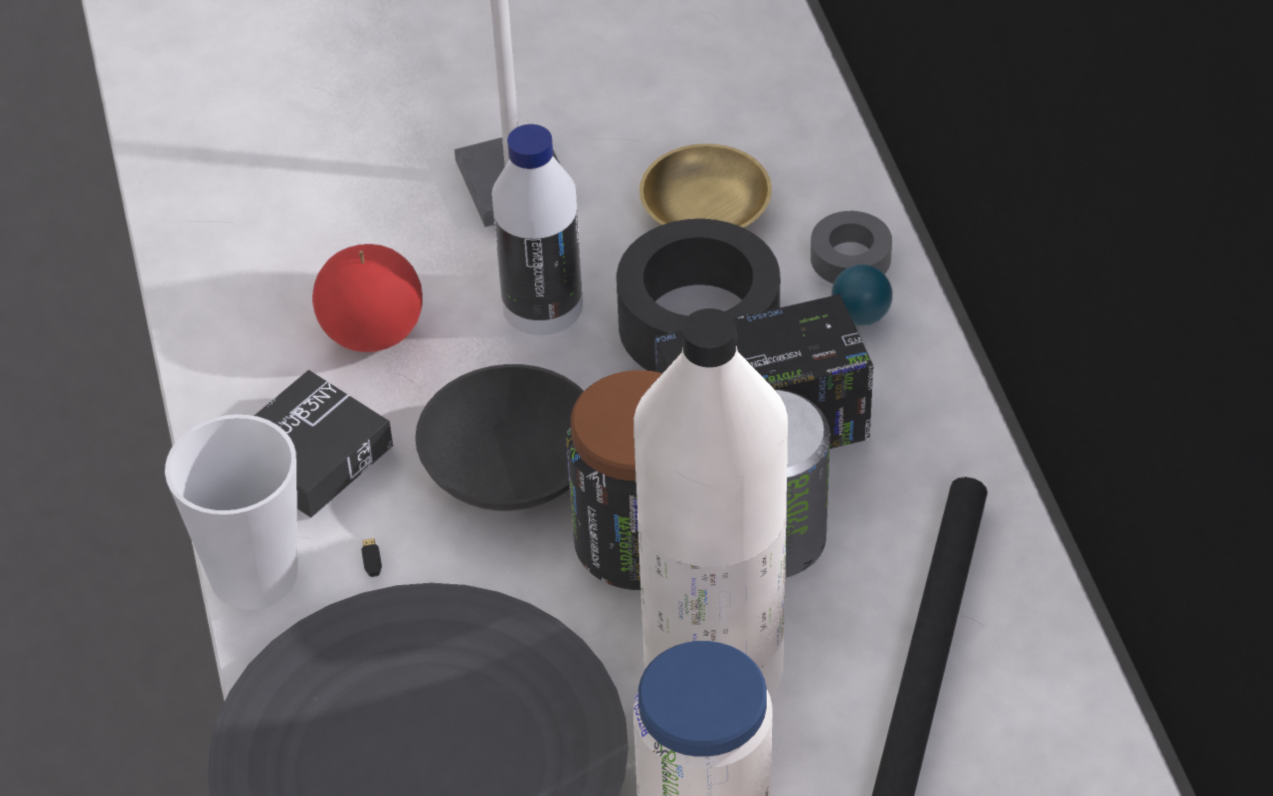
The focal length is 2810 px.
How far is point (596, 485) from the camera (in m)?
1.743
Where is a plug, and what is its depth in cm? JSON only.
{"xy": [371, 557], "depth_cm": 183.2}
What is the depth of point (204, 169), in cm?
209.2
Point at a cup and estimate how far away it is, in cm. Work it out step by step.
Location: (237, 479)
Endpoints: (229, 415), (233, 606)
Apparent size = √((233 − 229)² + (606 − 415)²) = 191 px
Physical size ≈ 12.6 cm
Distance = focal length × physical size ÷ apparent size = 2810 × 12.6 ÷ 191 = 185.4 cm
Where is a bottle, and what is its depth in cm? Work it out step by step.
Location: (537, 236)
Endpoints: (496, 233), (577, 226)
Apparent size = √((577 − 496)² + (233 − 226)²) = 81 px
Physical size ≈ 5.5 cm
Distance = focal length × physical size ÷ apparent size = 2810 × 5.5 ÷ 81 = 190.8 cm
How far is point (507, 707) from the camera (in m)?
1.754
